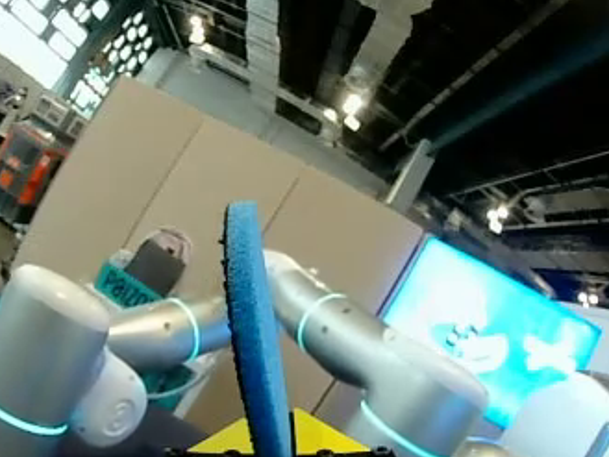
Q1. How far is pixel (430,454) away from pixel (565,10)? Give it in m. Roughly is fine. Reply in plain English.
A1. Straight-line distance, pixel (430,454) to pixel (565,10): 4.6 metres.

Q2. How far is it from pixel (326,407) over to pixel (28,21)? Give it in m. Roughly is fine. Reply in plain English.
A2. As the crow flies, pixel (326,407) to pixel (28,21) is 8.4 metres.

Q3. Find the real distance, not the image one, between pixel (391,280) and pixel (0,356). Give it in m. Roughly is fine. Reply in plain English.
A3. A straight line from pixel (391,280) to pixel (0,356) would be 2.1 metres long.

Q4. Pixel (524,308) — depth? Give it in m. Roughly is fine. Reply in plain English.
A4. Measured from the camera, pixel (524,308) is 1.6 metres away.

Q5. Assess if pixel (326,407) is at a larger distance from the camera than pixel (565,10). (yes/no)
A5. No

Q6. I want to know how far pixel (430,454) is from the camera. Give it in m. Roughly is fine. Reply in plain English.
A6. Along the camera's viewing axis, pixel (430,454) is 0.3 metres out.

